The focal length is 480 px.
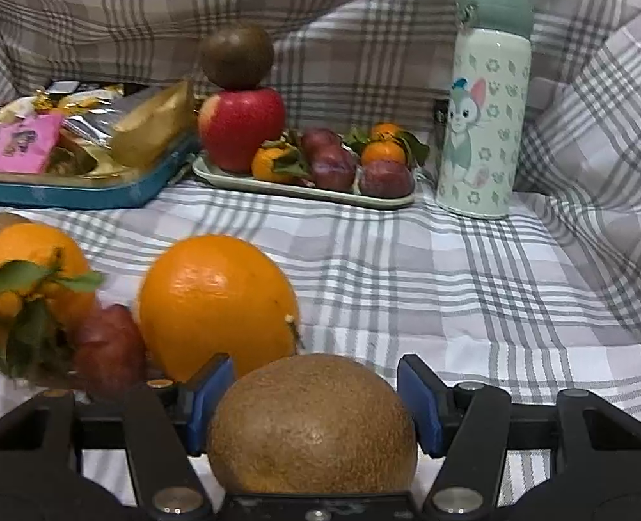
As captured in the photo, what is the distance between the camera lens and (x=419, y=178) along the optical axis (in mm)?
420

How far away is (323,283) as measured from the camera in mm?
287

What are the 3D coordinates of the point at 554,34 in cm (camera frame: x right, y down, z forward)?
(20.7, -19.8, 35.1)

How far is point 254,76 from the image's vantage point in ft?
1.235

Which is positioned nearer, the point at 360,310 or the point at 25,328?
the point at 25,328

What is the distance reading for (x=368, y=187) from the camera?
0.362 meters

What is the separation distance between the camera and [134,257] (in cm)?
29.6

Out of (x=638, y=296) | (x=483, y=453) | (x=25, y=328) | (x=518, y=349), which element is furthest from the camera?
(x=638, y=296)

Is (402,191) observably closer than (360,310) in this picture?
No

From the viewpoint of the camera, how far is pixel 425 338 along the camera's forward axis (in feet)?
0.786

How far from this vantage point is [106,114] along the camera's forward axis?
0.393 meters

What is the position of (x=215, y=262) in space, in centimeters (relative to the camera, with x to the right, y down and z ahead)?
(-4.3, 0.1, 19.4)

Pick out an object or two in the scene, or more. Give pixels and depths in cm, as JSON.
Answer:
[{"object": "pale rectangular fruit tray", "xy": [304, 192], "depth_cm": 37.1}, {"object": "mint cartoon-print flask", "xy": [486, 109], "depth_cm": 34.0}, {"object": "brown fuzzy kiwi", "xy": [313, 426], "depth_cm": 9.3}]

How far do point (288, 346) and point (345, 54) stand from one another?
1.068ft

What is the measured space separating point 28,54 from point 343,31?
40.1cm

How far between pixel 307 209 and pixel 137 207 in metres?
0.132

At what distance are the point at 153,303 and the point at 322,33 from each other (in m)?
0.327

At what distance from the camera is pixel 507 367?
0.232 metres
